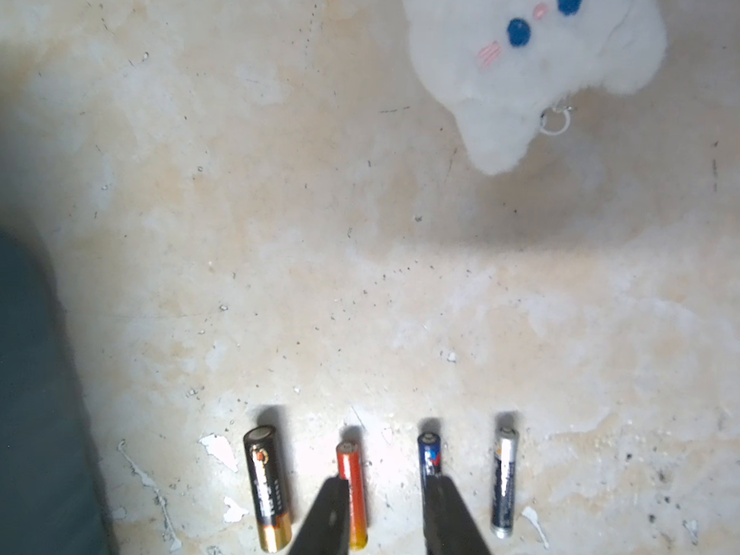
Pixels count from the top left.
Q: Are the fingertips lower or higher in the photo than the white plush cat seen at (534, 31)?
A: lower
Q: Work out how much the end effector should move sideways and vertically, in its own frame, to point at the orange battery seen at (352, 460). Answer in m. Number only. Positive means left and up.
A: (+0.011, -0.053)
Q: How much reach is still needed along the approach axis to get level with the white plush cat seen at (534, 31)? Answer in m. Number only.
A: 0.070
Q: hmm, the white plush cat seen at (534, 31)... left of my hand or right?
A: right
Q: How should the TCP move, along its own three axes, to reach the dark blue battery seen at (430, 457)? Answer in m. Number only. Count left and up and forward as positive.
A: (-0.021, -0.048, +0.054)
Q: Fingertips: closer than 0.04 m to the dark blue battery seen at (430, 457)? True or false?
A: false
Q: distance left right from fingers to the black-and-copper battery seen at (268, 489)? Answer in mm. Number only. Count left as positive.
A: +47
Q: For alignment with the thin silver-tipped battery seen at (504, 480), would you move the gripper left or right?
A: right
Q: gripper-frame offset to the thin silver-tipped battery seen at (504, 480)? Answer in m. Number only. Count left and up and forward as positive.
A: (-0.051, -0.055, +0.050)
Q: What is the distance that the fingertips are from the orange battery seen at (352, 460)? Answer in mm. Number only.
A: 78
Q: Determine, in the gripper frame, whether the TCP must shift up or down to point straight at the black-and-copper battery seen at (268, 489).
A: down
